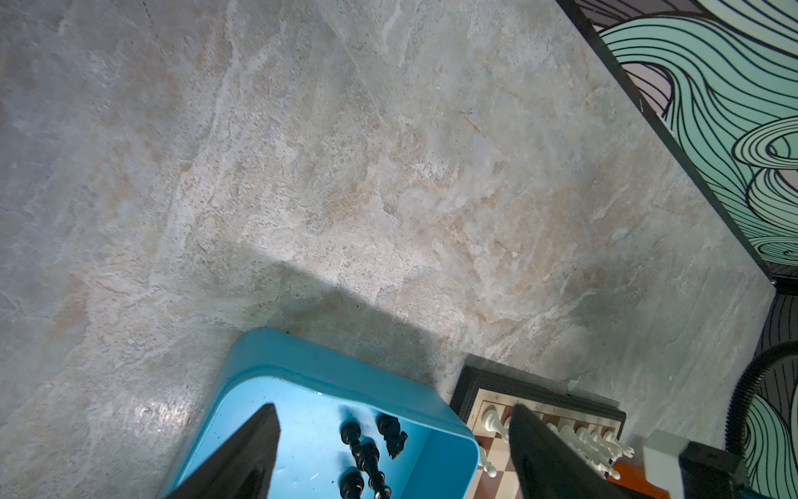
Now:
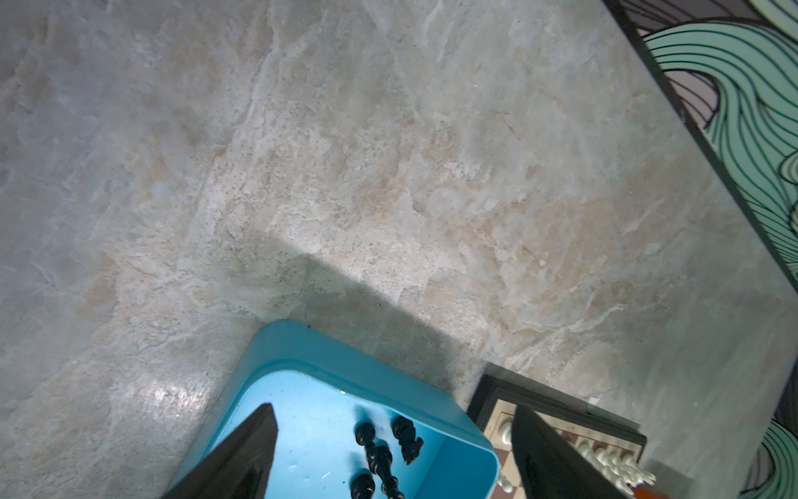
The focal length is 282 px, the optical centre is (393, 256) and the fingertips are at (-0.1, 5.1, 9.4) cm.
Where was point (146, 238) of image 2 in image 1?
[115, 257]
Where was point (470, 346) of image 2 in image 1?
[450, 339]
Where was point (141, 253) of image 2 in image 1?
[111, 272]
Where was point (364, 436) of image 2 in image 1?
[349, 435]
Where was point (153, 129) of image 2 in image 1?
[115, 149]
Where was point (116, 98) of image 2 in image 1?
[74, 120]
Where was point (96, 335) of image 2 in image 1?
[69, 357]
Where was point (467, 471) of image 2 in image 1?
[451, 460]
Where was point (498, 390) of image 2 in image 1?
[479, 380]
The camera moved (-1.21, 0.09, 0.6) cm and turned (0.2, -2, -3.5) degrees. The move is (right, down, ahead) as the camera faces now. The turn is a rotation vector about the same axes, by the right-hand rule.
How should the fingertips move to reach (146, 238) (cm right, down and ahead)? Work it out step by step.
Same point in image 1: (115, 257)
Lens distortion: small
Without the rotation = (115, 257) rotated by (-0.2, 2, 3.5) degrees = (134, 242)
Parallax in x = 134 - 146 = -12 px
Pixels from centre = 134 - 393 = -259 px
Depth = (focal length * move right - pixels from centre * move ahead) / parallax = (282 * (-1.21) - (-259) * 0.6) / (-12) = (-341.22 - (-155.4)) / (-12) = -185.82 / (-12) = 15.5 cm
Right of the camera = (x - centre x) * depth / focal length = (146 - 393) * 15.5 / 282 = -13.6 cm
Down from the camera = (y - centre y) * depth / focal length = (238 - 256) * 15.5 / 282 = -1.0 cm
From the fingertips = (right, down, depth) - fingertips = (-13.6, -1.0, 15.5) - (-0.1, 5.1, 9.4) = (-13.5, -6.1, 6.1) cm
Between the fingers? no
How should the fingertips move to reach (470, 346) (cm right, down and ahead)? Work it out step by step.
Same point in image 1: (450, 339)
Lens distortion: small
Without the rotation = (450, 339) rotated by (-0.2, 2, 3.5) degrees = (455, 344)
Parallax in x = 455 - 470 = -15 px
Pixels from centre = 455 - 393 = 62 px
Depth = (focal length * move right - pixels from centre * move ahead) / parallax = (282 * (-1.21) - 62 * 0.6) / (-15) = (-341.22 - 37.2) / (-15) = -378.42 / (-15) = 25.2 cm
Right of the camera ~ 6.9 cm
Down from the camera ~ 7.5 cm
From the fingertips = (right, down, depth) - fingertips = (6.9, 7.5, 25.2) - (-0.1, 5.1, 9.4) = (7.0, 2.4, 15.8) cm
Between the fingers? no
